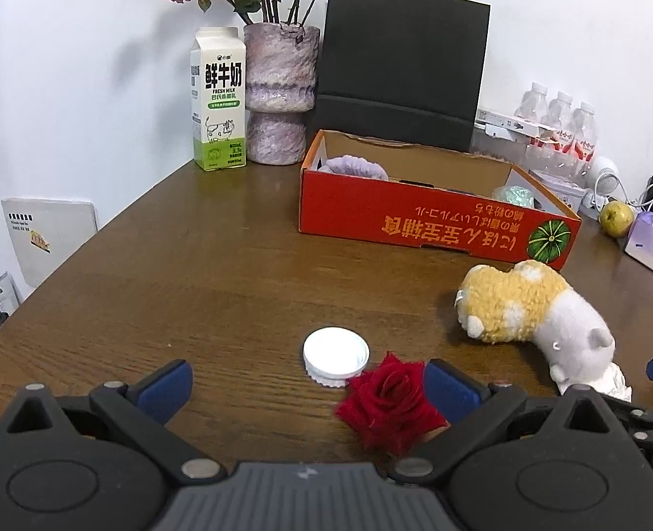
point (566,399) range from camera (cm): 8.0
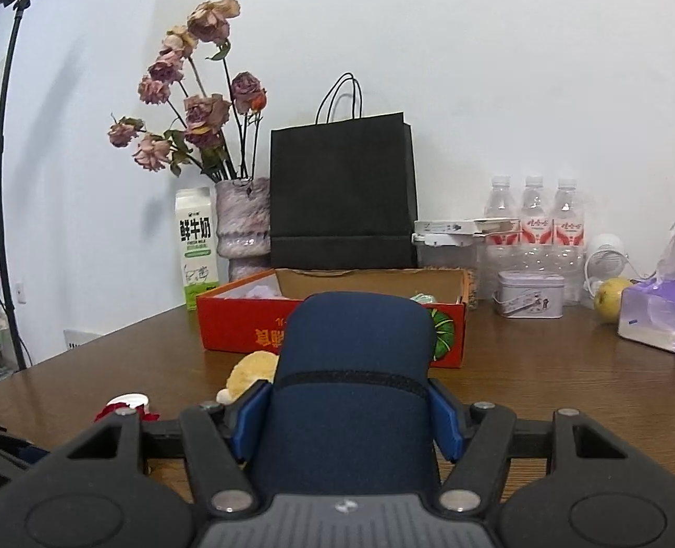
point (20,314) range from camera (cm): 128.0
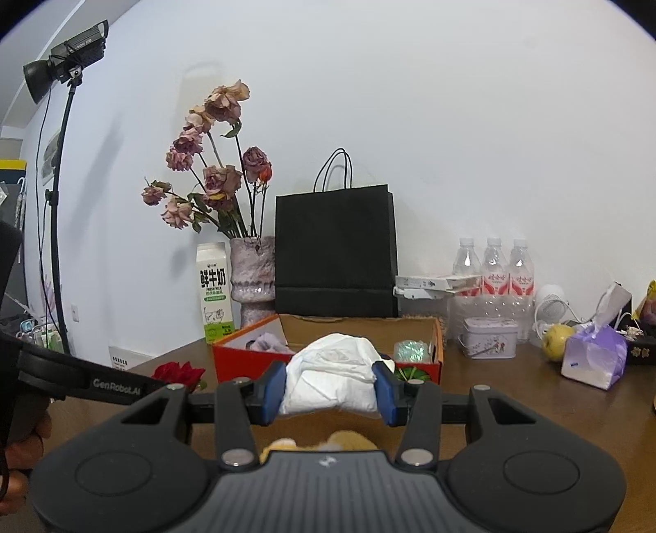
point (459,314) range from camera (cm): 58.4
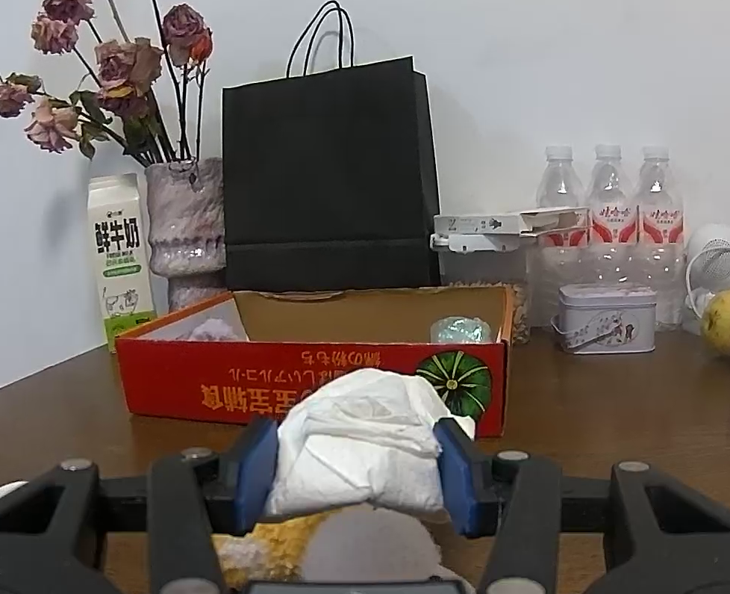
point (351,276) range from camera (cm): 62.1
